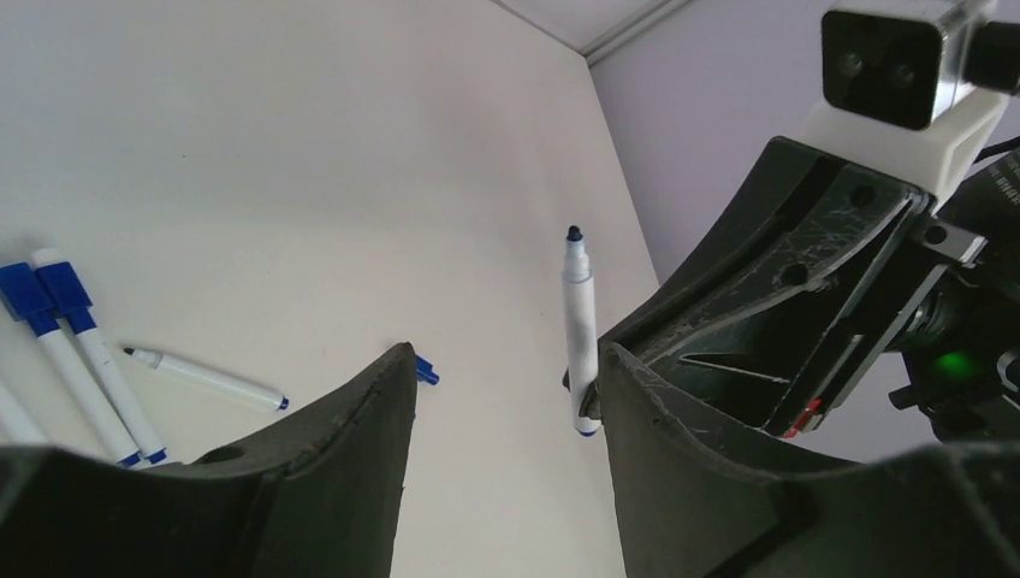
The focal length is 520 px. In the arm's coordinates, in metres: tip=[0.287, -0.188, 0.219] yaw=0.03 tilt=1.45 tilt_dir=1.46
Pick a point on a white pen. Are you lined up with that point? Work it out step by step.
White pen: at (167, 364)
Spot straight below the gripper: (214, 453)
Offset right in the image ≈ -0.035 m
Offset up in the image ≈ 0.039 m
Image right, in the arm's axes = (cos(yaw), sin(yaw)) = (cos(0.03), sin(0.03)) = (1.000, 0.030)
Image up, in the arm's axes = (-sin(yaw), cos(yaw)) = (-0.030, 1.000)
Move = offset right · image right + offset up · image up = -0.035 · (1.000, 0.030) + 0.039 · (-0.030, 1.000) = (-0.036, 0.038) m
New position = tip + move = (0.287, -0.188) + (-0.036, 0.038) = (0.251, -0.150) m
Distance to move = √((-0.036)² + 0.038²) = 0.052 m
Lined up (within 0.02 m)? 0.052 ≥ 0.02, so no
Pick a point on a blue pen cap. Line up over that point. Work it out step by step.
Blue pen cap: at (27, 298)
Spot straight below the gripper: (214, 453)
Offset right in the image ≈ -0.097 m
Offset up in the image ≈ 0.051 m
Image right, in the arm's axes = (cos(yaw), sin(yaw)) = (cos(0.03), sin(0.03)) = (1.000, 0.030)
Image up, in the arm's axes = (-sin(yaw), cos(yaw)) = (-0.030, 1.000)
Move = offset right · image right + offset up · image up = -0.097 · (1.000, 0.030) + 0.051 · (-0.030, 1.000) = (-0.099, 0.048) m
New position = tip + move = (0.287, -0.188) + (-0.099, 0.048) = (0.188, -0.140) m
Distance to move = √((-0.099)² + 0.048²) = 0.110 m
Already lined up (within 0.02 m)? 0.110 ≥ 0.02, so no
